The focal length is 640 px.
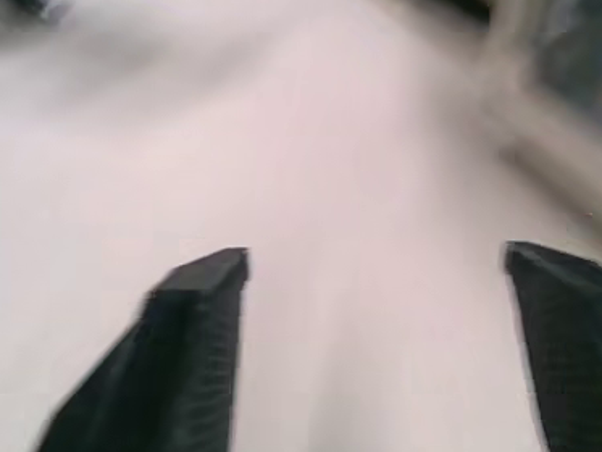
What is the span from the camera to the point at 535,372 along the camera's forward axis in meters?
0.089

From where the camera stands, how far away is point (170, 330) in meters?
0.072

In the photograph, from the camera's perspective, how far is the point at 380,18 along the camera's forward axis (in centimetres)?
53.0

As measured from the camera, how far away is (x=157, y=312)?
2.98 inches

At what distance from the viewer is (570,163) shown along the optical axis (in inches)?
11.14

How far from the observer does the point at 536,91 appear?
328mm

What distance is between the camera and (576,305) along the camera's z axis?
0.073 meters

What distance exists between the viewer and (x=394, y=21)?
1.734 feet

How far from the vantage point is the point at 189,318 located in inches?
2.85
